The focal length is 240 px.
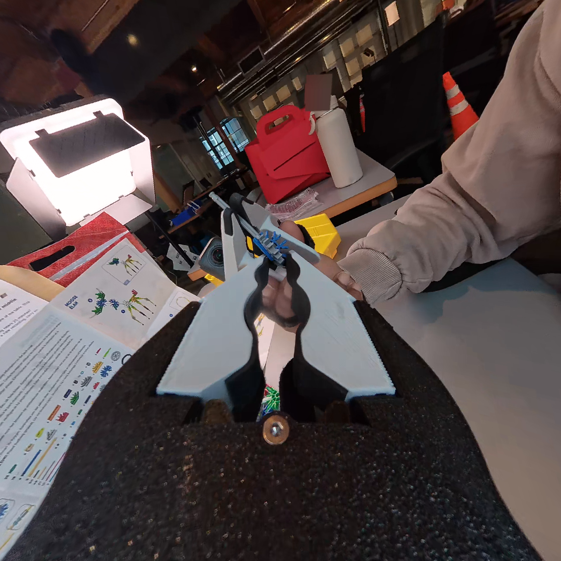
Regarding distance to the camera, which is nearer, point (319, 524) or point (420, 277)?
point (319, 524)

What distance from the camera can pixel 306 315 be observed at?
9.5 cm

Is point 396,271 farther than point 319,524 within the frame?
Yes

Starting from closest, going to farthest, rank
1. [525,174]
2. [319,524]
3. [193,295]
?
[319,524] < [525,174] < [193,295]

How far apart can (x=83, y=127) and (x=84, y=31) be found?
14.282ft

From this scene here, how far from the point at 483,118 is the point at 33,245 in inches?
188.67

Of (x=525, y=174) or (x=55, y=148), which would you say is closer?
(x=525, y=174)

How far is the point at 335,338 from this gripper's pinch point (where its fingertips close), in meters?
0.08

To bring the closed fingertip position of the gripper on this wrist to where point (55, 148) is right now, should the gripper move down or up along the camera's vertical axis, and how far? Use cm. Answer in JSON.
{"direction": "up", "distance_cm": 21.1}

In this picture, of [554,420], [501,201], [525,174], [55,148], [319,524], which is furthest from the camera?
[55,148]

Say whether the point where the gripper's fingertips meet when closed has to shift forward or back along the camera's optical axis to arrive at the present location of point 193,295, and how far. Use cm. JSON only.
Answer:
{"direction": "forward", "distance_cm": 41.2}

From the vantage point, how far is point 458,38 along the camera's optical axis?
2.32 meters

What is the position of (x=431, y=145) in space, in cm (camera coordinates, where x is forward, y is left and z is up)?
(88.0, -56.4, 50.5)

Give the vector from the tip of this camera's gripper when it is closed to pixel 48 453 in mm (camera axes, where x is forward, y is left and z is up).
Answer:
(125, 273, -219)

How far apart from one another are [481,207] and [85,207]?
80.6 centimetres

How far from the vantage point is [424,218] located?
0.32 meters

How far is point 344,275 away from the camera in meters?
0.21

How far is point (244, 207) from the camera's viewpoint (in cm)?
13.4

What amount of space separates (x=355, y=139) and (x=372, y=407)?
1689 millimetres

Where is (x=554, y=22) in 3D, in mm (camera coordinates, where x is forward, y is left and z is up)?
(199, -231, 218)

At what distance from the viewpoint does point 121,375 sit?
6.7 centimetres

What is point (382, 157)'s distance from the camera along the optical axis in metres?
1.25

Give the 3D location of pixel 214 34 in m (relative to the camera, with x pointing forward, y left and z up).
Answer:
(4.634, 1.303, 4.846)

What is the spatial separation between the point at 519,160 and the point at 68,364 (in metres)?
0.60

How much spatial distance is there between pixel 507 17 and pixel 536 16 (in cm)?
343.3

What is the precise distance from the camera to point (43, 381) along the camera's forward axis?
0.974 ft

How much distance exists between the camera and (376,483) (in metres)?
0.04
